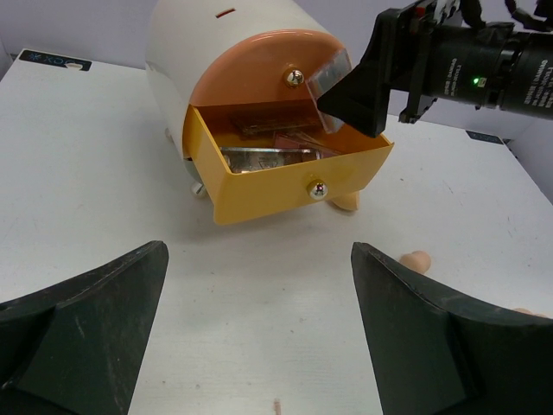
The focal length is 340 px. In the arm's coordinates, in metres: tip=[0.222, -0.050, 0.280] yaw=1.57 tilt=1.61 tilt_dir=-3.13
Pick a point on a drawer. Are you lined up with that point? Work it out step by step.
Drawer: at (243, 196)
Where the gripper would land if lowered straight down: (190, 395)
Gap right in the image ≈ 0.013 m
Gap up in the image ≈ 0.149 m
Image right, in the arm's axes = (cos(yaw), sin(yaw)) = (cos(1.57), sin(1.57)) = (0.001, 1.000)
Image up, in the arm's axes = (-sin(yaw), cos(yaw)) = (-1.000, 0.001)
Move = gap right * image right + gap up * image up = 0.013 * (0.001, 1.000) + 0.149 * (-1.000, 0.001) = (-0.149, 0.013) m
Target = tip + move = (0.222, -0.050) + (-0.149, 0.013) = (0.073, -0.037) m
Length of the move = sqrt((-0.149)^2 + 0.013^2) = 0.150 m
Lined up (within 0.02 m)? 0.150 >= 0.02, so no
